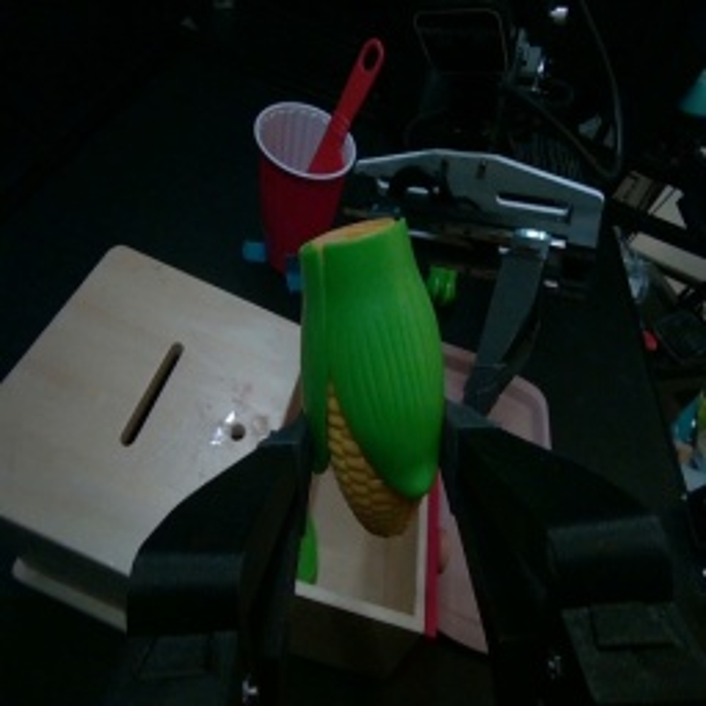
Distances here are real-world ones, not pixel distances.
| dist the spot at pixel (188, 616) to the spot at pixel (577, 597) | 6.4 cm |
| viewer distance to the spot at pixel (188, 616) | 6.9 cm |
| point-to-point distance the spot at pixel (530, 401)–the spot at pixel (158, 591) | 42.4 cm |
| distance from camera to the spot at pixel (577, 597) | 7.1 cm |
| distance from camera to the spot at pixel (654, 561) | 7.2 cm |
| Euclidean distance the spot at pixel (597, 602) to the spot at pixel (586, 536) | 0.8 cm |
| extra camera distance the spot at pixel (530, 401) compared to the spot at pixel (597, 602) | 36.6 cm |
